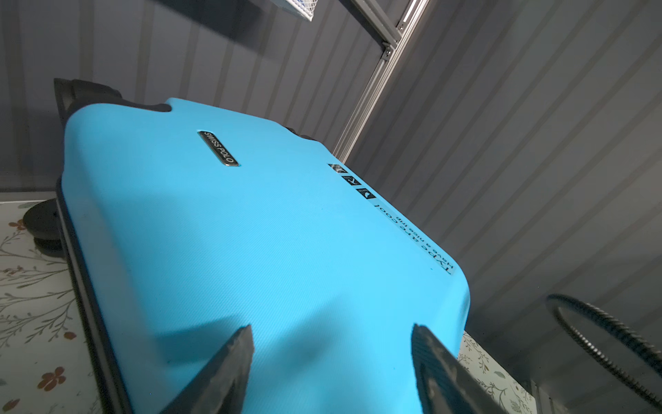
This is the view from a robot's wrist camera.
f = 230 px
Which is nearest the camera out of the surface at x=354, y=137 and the surface at x=82, y=299? Answer: Between the surface at x=354, y=137 and the surface at x=82, y=299, the one closer to the camera is the surface at x=82, y=299.
What's the range from the camera to the surface at x=189, y=59? A rough figure will do. Answer: The surface at x=189, y=59 sits 37 centimeters from the camera.
Who's closer to the camera, the surface at x=452, y=269 or the surface at x=525, y=240? Answer: The surface at x=452, y=269 and the surface at x=525, y=240 differ in depth, and the closer of them is the surface at x=452, y=269.
How far off is the surface at x=587, y=378 from whoever took this picture? A rough figure will do. Answer: As far as I can tell, the surface at x=587, y=378 is 48 centimeters from the camera.
Find the depth of the surface at x=594, y=87. A rough figure will do. Answer: From the viewpoint of this photo, the surface at x=594, y=87 is 44 centimeters away.
